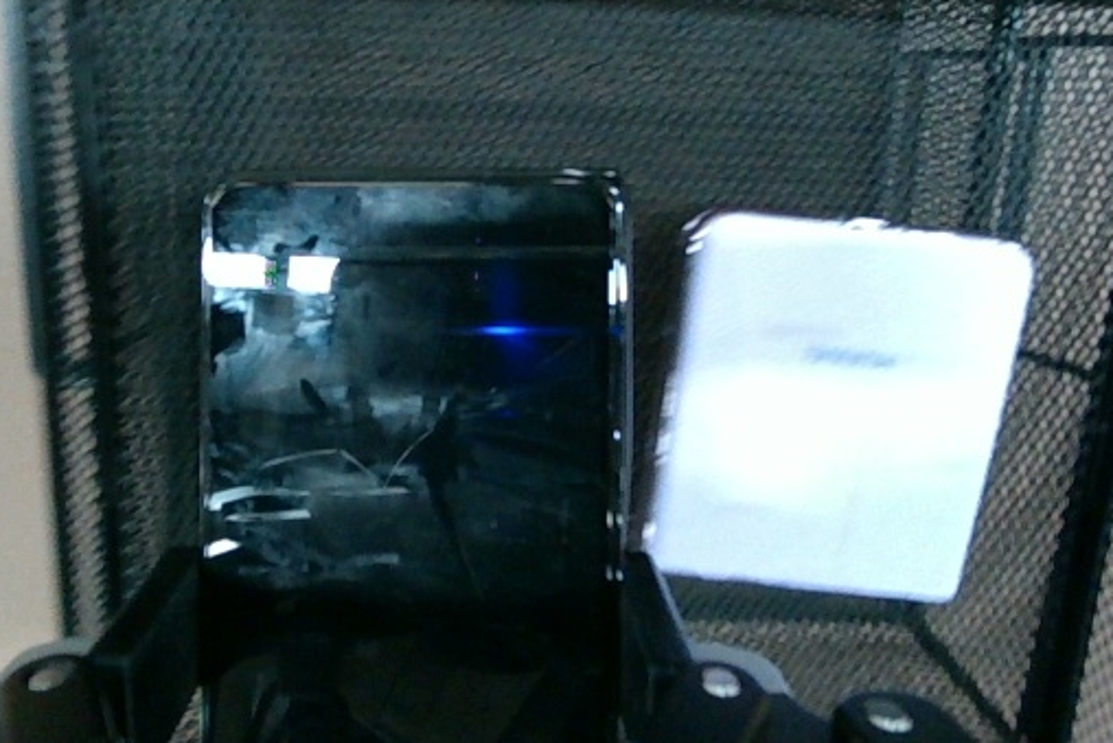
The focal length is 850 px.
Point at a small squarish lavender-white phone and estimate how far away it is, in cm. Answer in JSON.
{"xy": [840, 408], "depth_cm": 18.4}
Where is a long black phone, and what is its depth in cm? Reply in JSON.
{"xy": [412, 384], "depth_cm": 14.4}
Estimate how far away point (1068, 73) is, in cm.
22.0
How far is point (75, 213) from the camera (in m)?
0.176
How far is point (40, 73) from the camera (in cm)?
16.5
